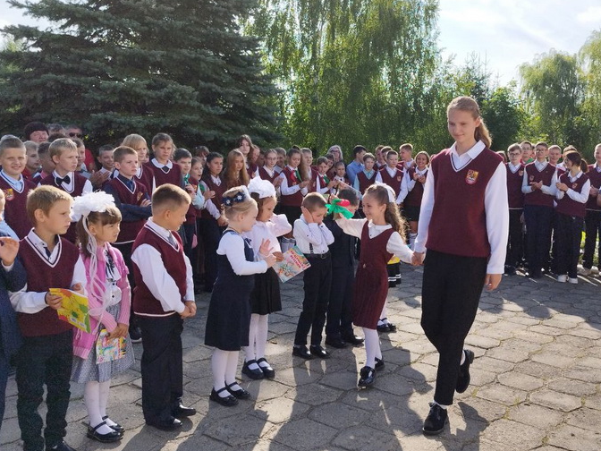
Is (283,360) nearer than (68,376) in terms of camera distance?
No

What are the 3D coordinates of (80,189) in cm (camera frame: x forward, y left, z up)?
(560, 216, 36)

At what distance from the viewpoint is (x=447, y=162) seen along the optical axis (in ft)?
13.1

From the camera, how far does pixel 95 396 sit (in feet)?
12.4

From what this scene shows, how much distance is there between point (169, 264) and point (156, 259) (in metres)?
0.13

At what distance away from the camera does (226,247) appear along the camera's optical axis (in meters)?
4.35

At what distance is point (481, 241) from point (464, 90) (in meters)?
19.9

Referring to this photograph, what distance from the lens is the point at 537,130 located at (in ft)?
101

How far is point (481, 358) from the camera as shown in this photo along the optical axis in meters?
5.41

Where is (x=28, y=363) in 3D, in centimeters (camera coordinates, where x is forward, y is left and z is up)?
(333, 159, -81)

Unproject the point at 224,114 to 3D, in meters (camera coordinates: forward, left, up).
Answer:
(12.77, 1.72, 2.51)

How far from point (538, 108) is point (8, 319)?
31.8 m

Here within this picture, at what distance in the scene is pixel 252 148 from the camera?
9704 mm

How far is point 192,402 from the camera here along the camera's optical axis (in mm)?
4382

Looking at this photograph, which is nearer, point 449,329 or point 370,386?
point 449,329

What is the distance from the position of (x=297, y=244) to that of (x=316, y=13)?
1521 centimetres

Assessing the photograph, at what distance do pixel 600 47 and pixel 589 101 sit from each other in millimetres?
3222

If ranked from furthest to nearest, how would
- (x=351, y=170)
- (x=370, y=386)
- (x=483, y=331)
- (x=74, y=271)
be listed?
1. (x=351, y=170)
2. (x=483, y=331)
3. (x=370, y=386)
4. (x=74, y=271)

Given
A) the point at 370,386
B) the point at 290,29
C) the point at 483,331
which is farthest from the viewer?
the point at 290,29

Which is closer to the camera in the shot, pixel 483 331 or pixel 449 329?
pixel 449 329

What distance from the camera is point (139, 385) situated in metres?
4.71

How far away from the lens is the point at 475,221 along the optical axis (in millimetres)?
3834

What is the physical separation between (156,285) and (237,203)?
910mm
